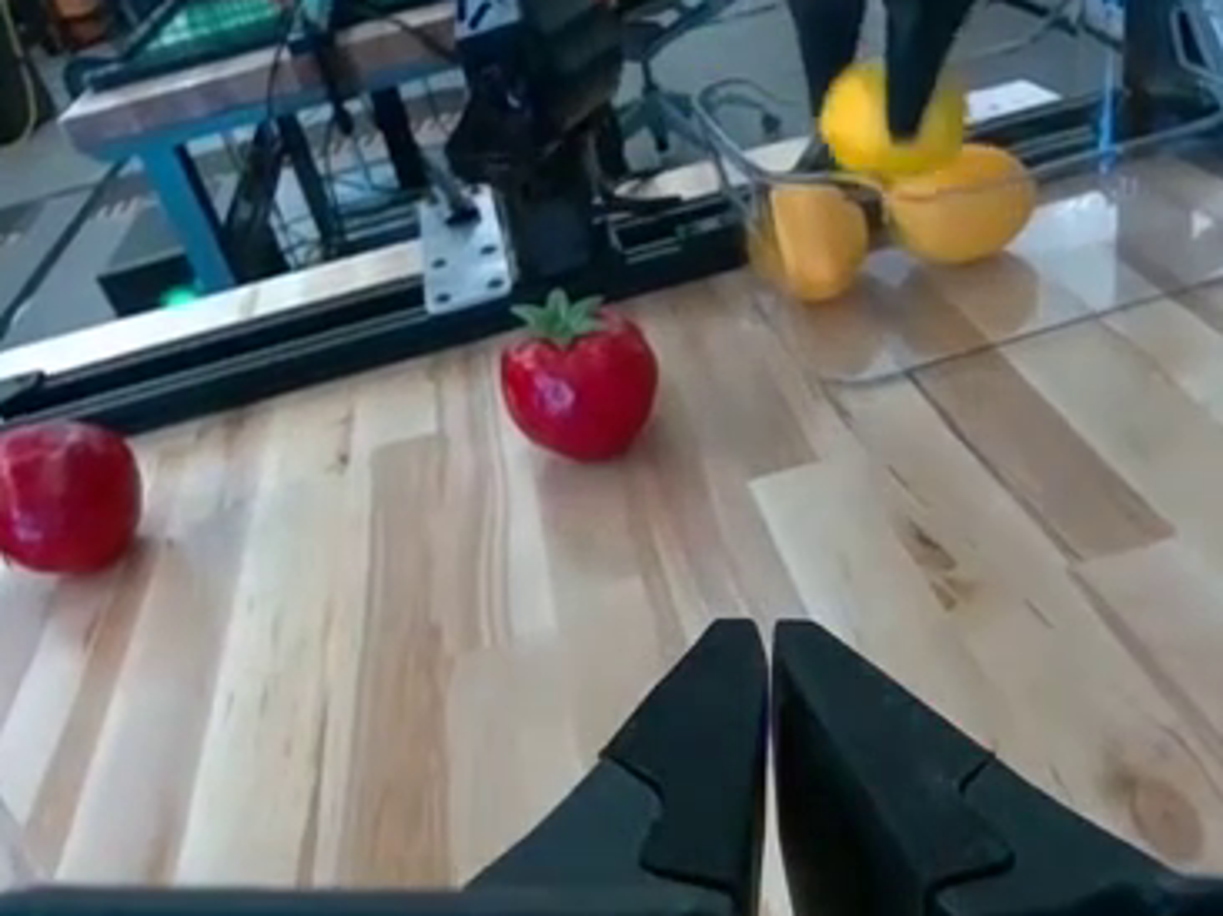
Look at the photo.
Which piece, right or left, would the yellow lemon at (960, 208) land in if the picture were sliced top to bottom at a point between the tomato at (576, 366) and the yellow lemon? right
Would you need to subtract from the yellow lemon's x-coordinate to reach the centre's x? yes
